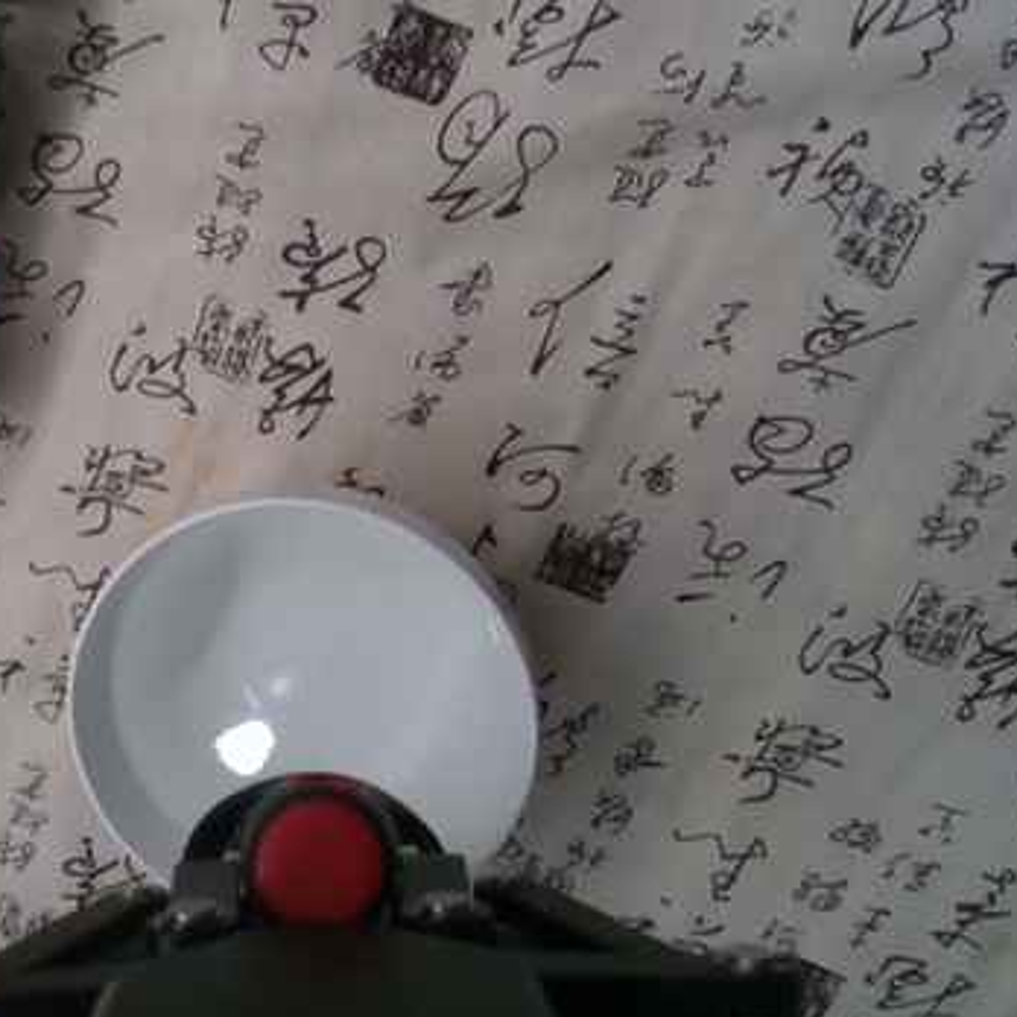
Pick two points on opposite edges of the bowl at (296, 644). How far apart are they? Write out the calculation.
Physical span: about 17.9 cm
Opposite edges: (70, 693), (529, 676)
Span in the image = sqrt((529 - 70)^2 + (693 - 676)^2) = 459 px
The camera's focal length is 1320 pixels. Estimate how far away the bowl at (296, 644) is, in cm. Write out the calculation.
Depth = focal length * physical span / span in the image = 1320 * 17.9 / 459 = 51.5 cm
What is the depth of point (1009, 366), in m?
0.498
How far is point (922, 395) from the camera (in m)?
0.506
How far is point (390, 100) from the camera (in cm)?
50.3
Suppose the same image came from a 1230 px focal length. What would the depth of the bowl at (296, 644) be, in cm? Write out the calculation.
Depth = focal length * physical span / span in the image = 1230 * 17.9 / 459 = 48.0 cm
